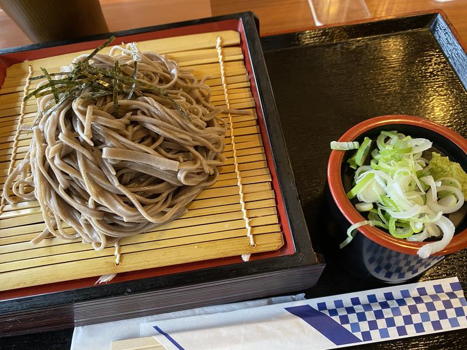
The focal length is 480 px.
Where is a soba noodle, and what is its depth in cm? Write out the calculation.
Position in the image: (119, 148)
Edges: (10, 202), (210, 90)
Span in the image = √((210 − 10)² + (202 − 90)²) = 229 px
Physical span ≈ 15.4 cm
Distance from the camera = focal length × physical span / span in the image = 480 × 15.4 / 229 = 32.3 cm
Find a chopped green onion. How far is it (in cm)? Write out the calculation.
Position in the image: (344, 145)
Edges: (331, 146), (359, 145)
Span in the image = √((359 − 331)² + (146 − 145)²) = 28 px
Physical span ≈ 1.9 cm
Distance from the camera = focal length × physical span / span in the image = 480 × 1.9 / 28 = 32.6 cm
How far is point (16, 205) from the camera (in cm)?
34.0
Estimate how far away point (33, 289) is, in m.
0.31
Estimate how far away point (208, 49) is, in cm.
40.5
